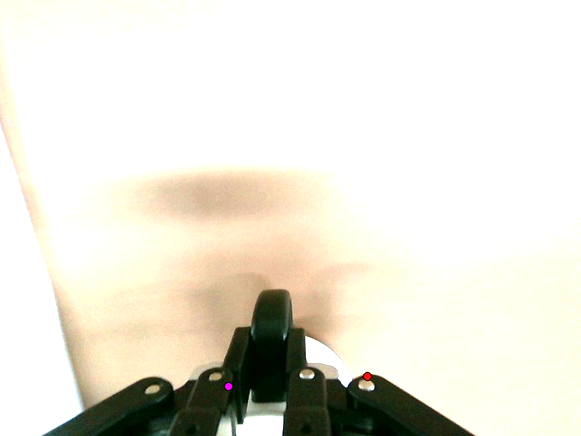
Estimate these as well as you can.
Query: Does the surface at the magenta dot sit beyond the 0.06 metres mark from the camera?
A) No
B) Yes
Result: B
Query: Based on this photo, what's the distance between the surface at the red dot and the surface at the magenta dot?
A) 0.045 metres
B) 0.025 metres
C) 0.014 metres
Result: A
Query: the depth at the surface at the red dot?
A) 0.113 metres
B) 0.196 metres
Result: A
